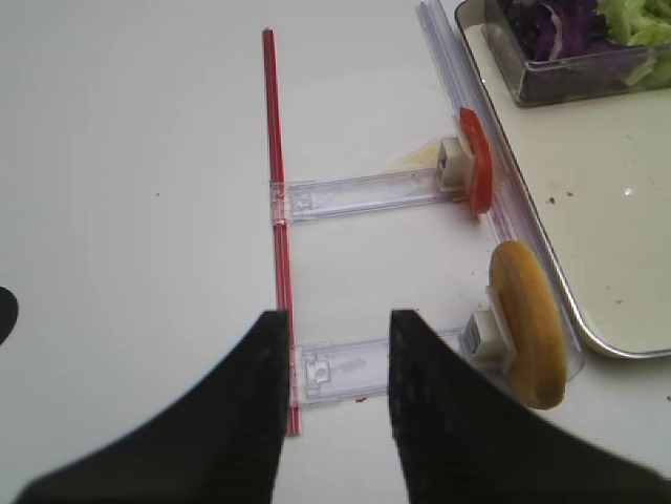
(1) how much to nudge the hand left or right for the tomato slice at pixel (480, 191)
Measure in mm.
Solution: right 99
(2) How far should I advance the hand so its fingertips are level with the tomato slice at pixel (480, 191)? Measure in mm. Leave out the unit.
Solution: 230
